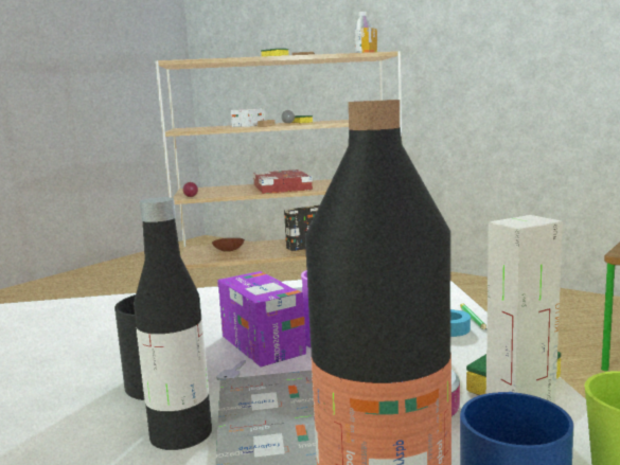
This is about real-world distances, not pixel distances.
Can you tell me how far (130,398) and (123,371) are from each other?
31 millimetres

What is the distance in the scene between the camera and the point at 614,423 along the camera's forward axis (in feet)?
1.410

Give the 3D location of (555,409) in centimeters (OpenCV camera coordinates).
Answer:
(18.6, 13.4, 45.9)

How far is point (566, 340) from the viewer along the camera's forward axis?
104.53 inches

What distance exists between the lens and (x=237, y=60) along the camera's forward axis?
7.027 ft

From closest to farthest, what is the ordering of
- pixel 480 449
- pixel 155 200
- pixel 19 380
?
pixel 480 449 → pixel 155 200 → pixel 19 380

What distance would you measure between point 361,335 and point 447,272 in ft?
0.205

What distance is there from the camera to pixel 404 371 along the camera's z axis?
343 millimetres

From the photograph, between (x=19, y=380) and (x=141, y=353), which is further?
(x=19, y=380)

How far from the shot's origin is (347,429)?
1.176ft

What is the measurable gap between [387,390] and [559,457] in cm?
15.9

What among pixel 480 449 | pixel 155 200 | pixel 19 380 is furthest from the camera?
pixel 19 380

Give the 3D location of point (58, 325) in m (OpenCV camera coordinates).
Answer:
(-0.374, 0.139, 0.916)

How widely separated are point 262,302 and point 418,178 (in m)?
0.406

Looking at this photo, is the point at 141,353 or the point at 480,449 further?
the point at 141,353

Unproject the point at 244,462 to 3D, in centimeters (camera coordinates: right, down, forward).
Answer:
(-5.7, 19.8, 52.7)

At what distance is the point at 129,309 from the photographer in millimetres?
714

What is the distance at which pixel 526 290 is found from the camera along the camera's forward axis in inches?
20.69

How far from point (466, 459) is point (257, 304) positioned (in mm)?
337

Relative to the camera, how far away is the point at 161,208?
538mm

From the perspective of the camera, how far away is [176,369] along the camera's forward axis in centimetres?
55.4

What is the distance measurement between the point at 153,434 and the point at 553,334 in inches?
15.04
